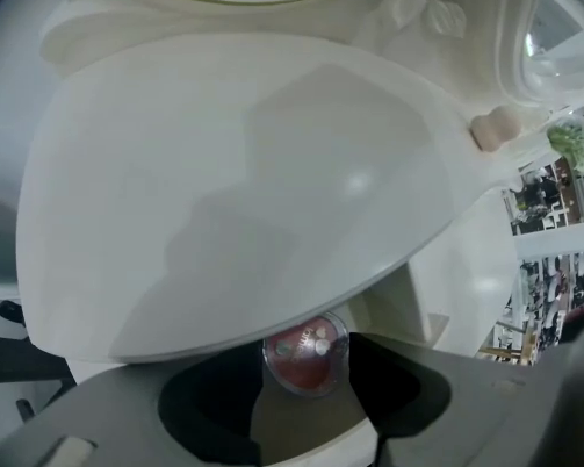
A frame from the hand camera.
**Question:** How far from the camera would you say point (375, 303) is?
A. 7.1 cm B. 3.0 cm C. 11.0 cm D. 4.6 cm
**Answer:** C. 11.0 cm

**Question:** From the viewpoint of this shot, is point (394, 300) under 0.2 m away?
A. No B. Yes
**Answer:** B. Yes

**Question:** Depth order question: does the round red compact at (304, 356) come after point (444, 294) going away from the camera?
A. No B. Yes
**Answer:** A. No

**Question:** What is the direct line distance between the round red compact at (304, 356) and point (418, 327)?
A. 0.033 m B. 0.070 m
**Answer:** B. 0.070 m

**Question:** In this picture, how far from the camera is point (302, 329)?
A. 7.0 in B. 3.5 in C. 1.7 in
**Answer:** B. 3.5 in

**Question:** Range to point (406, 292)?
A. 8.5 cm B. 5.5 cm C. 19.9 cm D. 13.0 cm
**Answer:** A. 8.5 cm

